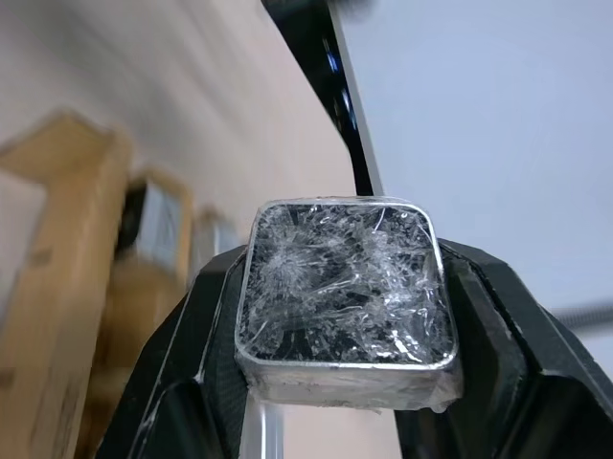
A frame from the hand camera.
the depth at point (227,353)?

Roughly 69 millimeters from the viewpoint.

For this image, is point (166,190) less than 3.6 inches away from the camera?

Nope.

